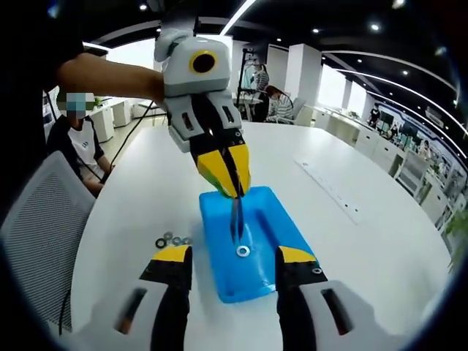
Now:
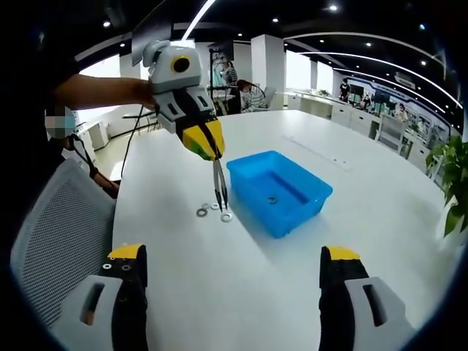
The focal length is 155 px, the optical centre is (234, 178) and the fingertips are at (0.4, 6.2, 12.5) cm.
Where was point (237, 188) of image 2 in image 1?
[205, 226]
